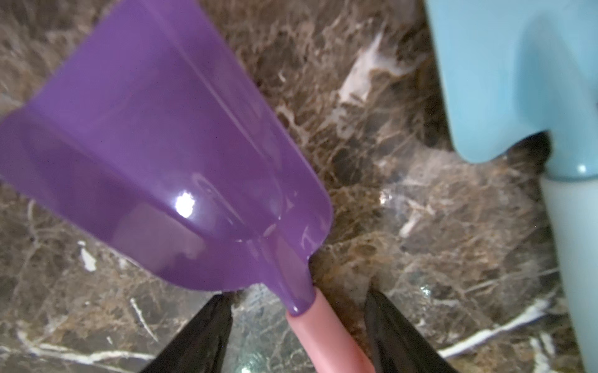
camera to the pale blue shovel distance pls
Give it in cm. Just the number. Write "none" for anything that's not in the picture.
5.5
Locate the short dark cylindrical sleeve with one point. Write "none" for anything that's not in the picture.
none
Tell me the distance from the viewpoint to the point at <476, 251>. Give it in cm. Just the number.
8.6
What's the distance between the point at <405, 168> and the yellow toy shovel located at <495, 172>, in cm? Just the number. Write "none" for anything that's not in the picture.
none
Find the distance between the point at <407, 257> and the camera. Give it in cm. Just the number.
8.8
